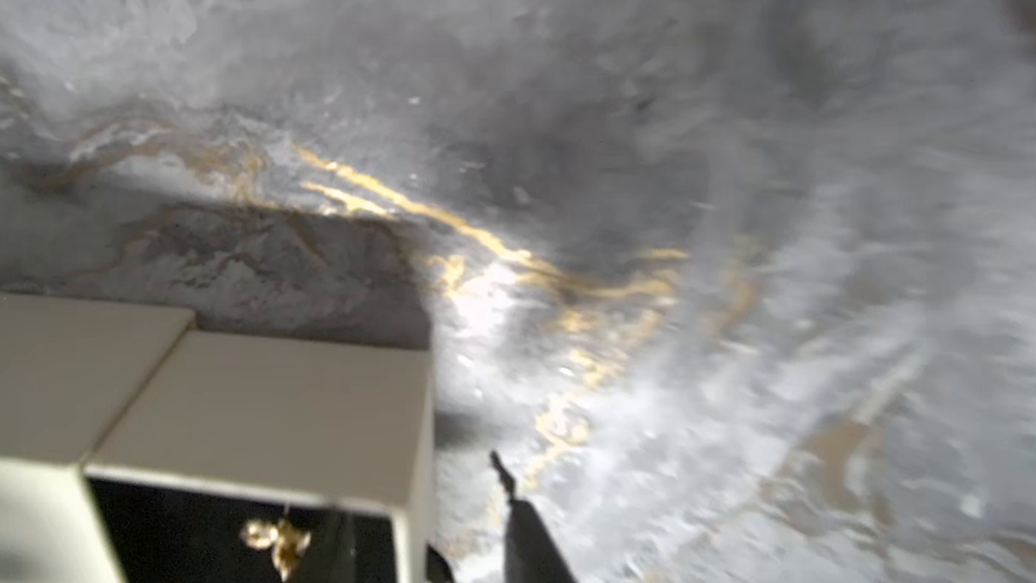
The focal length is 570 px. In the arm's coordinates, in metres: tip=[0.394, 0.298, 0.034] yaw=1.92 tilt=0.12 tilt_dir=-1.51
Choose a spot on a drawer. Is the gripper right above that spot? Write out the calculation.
Drawer: pixel (280, 401)
Where the gripper would land: (453, 422)
Offset right in the picture ≈ -0.027 m
Offset up in the picture ≈ 0.018 m
Picture right, in the arm's axes = (cos(yaw), sin(yaw)) = (cos(1.92), sin(1.92)) = (-0.342, 0.940)
Picture up, in the arm's axes = (-sin(yaw), cos(yaw)) = (-0.940, -0.342)
Move = offset right × picture right + offset up × picture up = -0.027 × (-0.342, 0.940) + 0.018 × (-0.940, -0.342) = (-0.008, -0.032) m
Target = tip + move = (0.394, 0.298) + (-0.008, -0.032) = (0.386, 0.266) m
Distance to move = √((-0.008)² + (-0.032)²) = 0.033 m
Lined up (within 0.02 m)? 0.033 ≥ 0.02, so no
